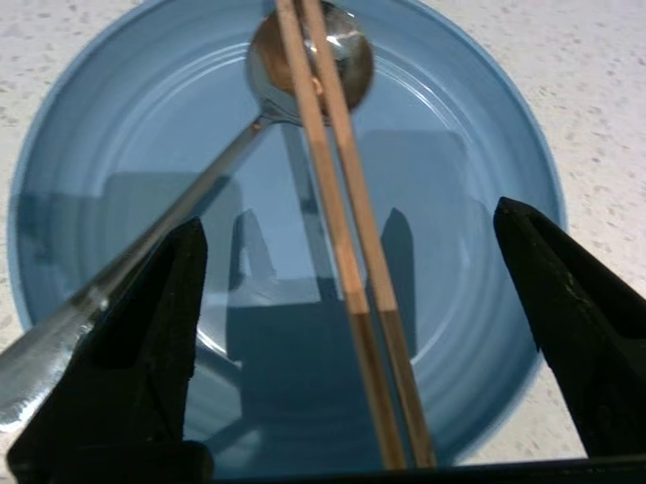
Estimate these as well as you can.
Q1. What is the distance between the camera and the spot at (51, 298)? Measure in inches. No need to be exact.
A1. 6 inches or so.

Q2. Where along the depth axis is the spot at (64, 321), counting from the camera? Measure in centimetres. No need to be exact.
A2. 15 centimetres from the camera.

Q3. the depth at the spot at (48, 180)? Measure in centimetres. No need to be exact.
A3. 17 centimetres or so.

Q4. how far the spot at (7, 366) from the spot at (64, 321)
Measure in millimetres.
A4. approx 23 millimetres

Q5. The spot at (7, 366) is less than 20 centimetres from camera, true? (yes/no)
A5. Yes

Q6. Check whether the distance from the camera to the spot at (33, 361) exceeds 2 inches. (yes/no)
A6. Yes

